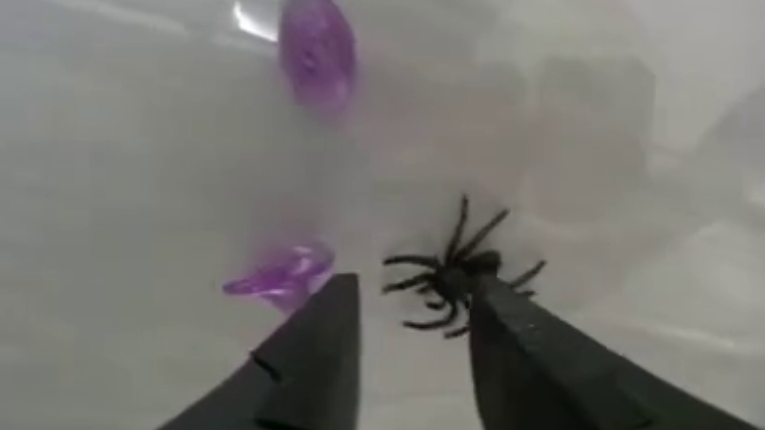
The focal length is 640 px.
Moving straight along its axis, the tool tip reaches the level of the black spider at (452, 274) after 4 centimetres.
